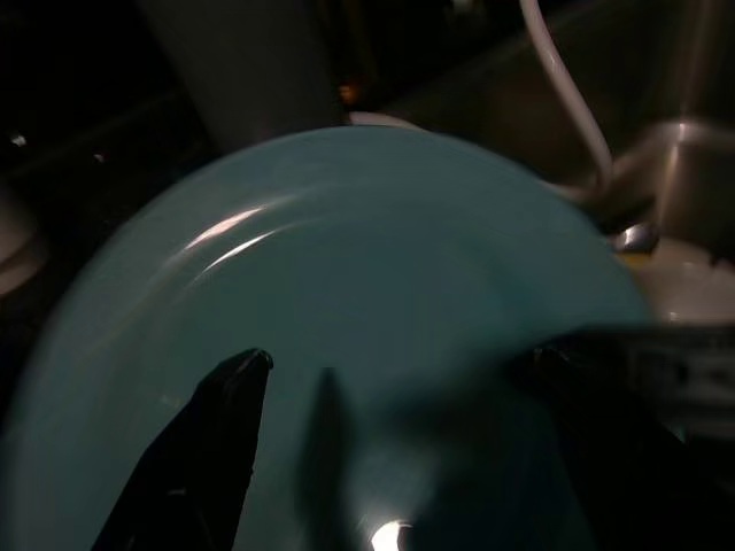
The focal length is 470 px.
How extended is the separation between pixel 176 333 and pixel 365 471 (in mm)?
76

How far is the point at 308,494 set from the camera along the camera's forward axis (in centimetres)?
13.0

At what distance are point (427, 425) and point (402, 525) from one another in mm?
28

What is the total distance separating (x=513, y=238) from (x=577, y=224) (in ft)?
0.06

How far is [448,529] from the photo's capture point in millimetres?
127

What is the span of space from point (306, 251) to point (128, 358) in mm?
66

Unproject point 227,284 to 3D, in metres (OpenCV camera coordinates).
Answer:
(-0.048, 0.002, 0.156)

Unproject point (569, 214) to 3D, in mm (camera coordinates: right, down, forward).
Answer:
(60, -19, 141)

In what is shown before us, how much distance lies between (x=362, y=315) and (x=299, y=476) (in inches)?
2.00

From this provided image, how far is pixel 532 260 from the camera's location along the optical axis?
138 mm

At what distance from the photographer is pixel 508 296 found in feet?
0.45

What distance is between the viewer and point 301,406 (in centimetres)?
13.9

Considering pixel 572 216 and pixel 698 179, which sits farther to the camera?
pixel 698 179

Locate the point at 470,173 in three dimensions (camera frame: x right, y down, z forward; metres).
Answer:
(0.032, -0.033, 0.150)

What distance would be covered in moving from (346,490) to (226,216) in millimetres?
95

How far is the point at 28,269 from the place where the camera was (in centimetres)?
35.0

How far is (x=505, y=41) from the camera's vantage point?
1.399 ft

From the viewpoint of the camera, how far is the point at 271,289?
155 millimetres

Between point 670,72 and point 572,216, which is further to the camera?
point 670,72

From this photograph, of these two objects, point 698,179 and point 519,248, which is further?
point 698,179

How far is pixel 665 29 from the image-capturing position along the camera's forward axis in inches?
18.56
